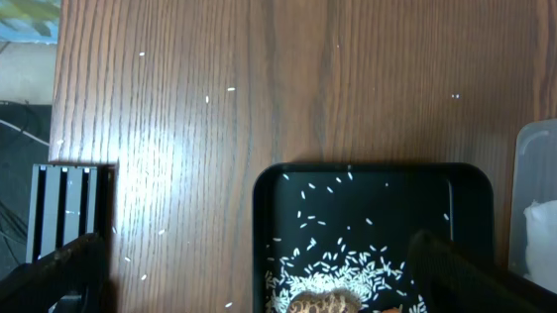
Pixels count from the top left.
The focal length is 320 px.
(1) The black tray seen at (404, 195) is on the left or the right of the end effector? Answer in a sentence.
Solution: The black tray seen at (404, 195) is positioned to the gripper's right.
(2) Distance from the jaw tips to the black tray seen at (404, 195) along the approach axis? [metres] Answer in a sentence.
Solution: Counting only the direction the gripper points, the black tray seen at (404, 195) is ahead of the jaw tips by 0.163 metres.
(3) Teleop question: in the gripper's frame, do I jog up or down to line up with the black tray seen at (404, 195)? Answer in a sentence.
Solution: For pointing at the black tray seen at (404, 195), the required vertical shift in gripper coordinates is down.
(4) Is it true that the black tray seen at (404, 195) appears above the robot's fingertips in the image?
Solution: Yes.
